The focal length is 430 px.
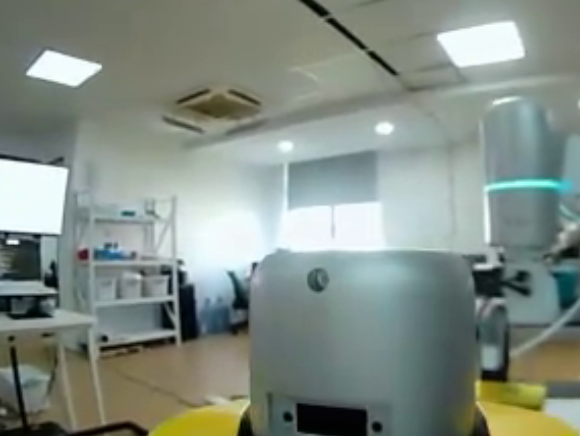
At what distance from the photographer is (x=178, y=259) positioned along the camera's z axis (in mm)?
5350

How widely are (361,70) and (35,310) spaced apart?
10.338 ft

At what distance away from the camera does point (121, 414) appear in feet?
8.283

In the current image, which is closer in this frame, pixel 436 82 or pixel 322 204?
pixel 436 82

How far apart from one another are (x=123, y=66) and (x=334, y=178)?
136.93 inches

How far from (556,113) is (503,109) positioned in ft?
14.685

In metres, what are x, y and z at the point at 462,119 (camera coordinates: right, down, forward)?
(1.907, -1.124, 4.466)

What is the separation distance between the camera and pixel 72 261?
4.475 m

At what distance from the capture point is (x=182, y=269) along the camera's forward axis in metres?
5.470

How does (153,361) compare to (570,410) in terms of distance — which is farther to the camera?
(153,361)

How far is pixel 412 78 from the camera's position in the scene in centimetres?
378.3

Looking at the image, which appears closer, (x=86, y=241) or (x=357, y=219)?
(x=86, y=241)

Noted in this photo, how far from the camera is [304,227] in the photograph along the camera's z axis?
6258mm

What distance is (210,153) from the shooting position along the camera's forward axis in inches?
237.95

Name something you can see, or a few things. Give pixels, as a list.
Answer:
- probe (363, 412)

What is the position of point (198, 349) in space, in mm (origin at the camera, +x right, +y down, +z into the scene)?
(-1073, 1462, 4666)

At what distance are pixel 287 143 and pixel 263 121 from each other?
0.594 metres

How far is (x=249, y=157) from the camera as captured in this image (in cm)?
623.6
